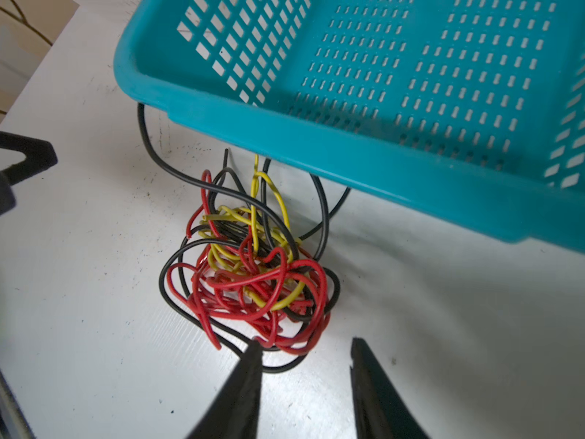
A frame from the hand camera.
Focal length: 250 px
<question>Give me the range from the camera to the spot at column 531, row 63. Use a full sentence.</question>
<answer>The estimated depth of the spot at column 531, row 63 from the camera is 15.8 centimeters.</answer>
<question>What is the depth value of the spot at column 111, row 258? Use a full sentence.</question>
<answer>The distance from the camera to the spot at column 111, row 258 is 25.5 centimeters.</answer>
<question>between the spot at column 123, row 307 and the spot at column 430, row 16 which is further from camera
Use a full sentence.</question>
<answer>Ranking the spot at column 123, row 307 and the spot at column 430, row 16 by depth, the farther comes out as the spot at column 123, row 307.</answer>
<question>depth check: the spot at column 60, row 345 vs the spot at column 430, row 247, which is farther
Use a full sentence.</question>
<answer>Of the spot at column 60, row 345 and the spot at column 430, row 247, the more distant from the viewpoint is the spot at column 60, row 345.</answer>
